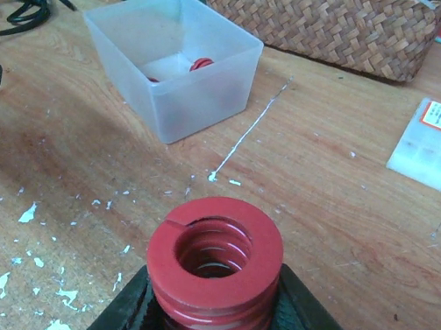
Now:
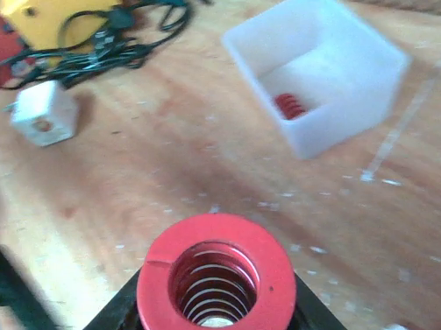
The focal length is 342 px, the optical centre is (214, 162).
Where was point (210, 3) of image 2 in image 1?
[74, 8]
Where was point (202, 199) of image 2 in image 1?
[20, 196]
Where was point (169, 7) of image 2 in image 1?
[25, 4]
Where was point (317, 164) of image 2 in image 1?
[162, 162]
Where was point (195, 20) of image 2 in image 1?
[53, 20]
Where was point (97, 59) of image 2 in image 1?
out of view
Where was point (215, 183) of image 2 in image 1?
[40, 178]
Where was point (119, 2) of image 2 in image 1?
out of view
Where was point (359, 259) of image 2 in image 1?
hidden
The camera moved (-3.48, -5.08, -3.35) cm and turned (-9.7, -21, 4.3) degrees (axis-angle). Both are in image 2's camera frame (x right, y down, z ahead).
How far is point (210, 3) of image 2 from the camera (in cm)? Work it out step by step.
Same point in image 1: (74, 8)
Lens distortion: small
Without the rotation = (74, 8) rotated by (9.7, 21, -4.3) degrees = (187, -44)
Shift in y = -44 - 3 = -47 px
Pixels from centre = -44 - 162 = -206 px
Depth = (focal length * move down - pixels from centre * move ahead) / shift = (342 * (-5.08) - (-206) * (-3.35)) / (-47) = (-1737.36 - 690.1) / (-47) = -2427.46 / (-47) = 51.6 cm
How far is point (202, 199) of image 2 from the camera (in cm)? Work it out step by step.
Same point in image 1: (20, 196)
Lens distortion: small
Without the rotation = (20, 196) rotated by (9.7, 21, -4.3) degrees = (164, 145)
Shift in y = 145 - 199 = -54 px
Pixels from centre = 145 - 162 = -17 px
Depth = (focal length * move down - pixels from centre * move ahead) / shift = (342 * (-5.08) - (-17) * (-3.35)) / (-54) = (-1737.36 - 56.95) / (-54) = -1794.31 / (-54) = 33.2 cm
